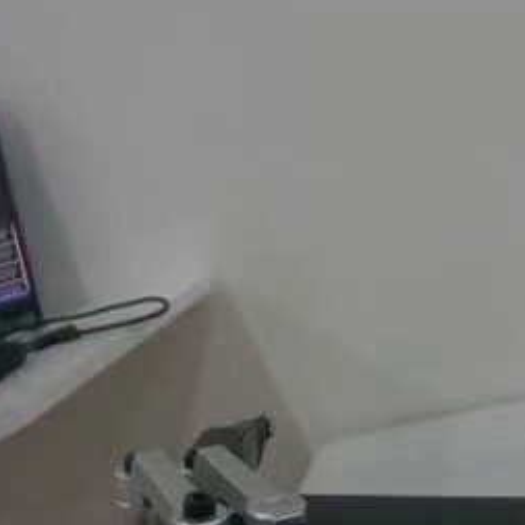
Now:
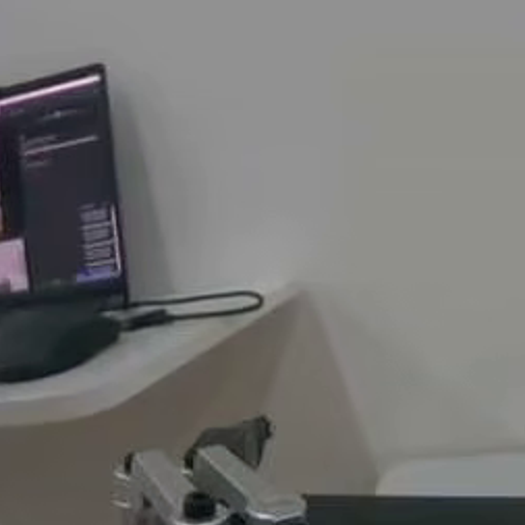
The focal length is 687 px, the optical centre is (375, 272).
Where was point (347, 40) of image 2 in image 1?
[229, 36]
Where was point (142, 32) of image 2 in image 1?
[20, 45]
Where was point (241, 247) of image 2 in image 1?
[150, 252]
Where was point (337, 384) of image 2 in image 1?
[261, 375]
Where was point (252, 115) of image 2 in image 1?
[143, 119]
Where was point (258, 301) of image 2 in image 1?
[164, 306]
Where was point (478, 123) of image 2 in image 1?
[365, 106]
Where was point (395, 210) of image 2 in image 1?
[296, 200]
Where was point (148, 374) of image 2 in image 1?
[51, 394]
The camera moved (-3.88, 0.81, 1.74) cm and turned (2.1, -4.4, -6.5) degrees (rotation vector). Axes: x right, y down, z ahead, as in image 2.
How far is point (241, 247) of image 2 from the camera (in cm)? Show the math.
Match in image 1: (150, 252)
Lens distortion: small
Without the rotation = (150, 252) rotated by (-2.1, 4.4, 6.5) degrees = (209, 255)
Shift in x = 209 − 241 = -32 px
Pixels from centre = 209 − 375 = -166 px
Depth = (focal length × move right − pixels from centre × move ahead) ÷ shift = (687 × (-3.88) − (-166) × 1.74) ÷ (-32) = (-2665.56 − (-288.84)) ÷ (-32) = -2376.72 ÷ (-32) = 74.3 cm
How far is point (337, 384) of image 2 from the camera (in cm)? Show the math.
Match in image 1: (261, 375)
Lens distortion: small
Without the rotation = (261, 375) rotated by (-2.1, 4.4, 6.5) degrees = (302, 389)
Shift in x = 302 − 337 = -35 px
Pixels from centre = 302 − 375 = -73 px
Depth = (focal length × move right − pixels from centre × move ahead) ÷ shift = (687 × (-3.88) − (-73) × 1.74) ÷ (-35) = (-2665.56 − (-127.02)) ÷ (-35) = -2538.54 ÷ (-35) = 72.5 cm
